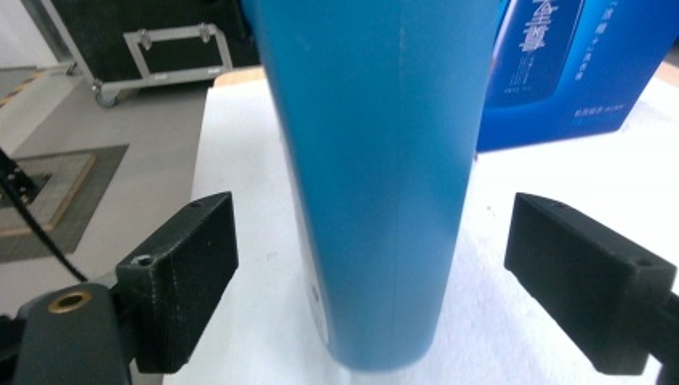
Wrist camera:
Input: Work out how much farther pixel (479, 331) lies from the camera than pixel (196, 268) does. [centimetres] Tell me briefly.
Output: Just about 11.0 cm.
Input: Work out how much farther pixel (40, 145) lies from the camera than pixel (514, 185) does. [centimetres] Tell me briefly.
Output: Just about 130.0 cm.
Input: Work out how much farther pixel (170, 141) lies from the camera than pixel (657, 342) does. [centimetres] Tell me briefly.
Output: Just about 147.9 cm.
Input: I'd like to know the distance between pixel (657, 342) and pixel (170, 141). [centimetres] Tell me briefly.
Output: About 170.2 cm, straight-line.
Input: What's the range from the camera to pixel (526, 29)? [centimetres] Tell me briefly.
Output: Approximately 23.4 cm.
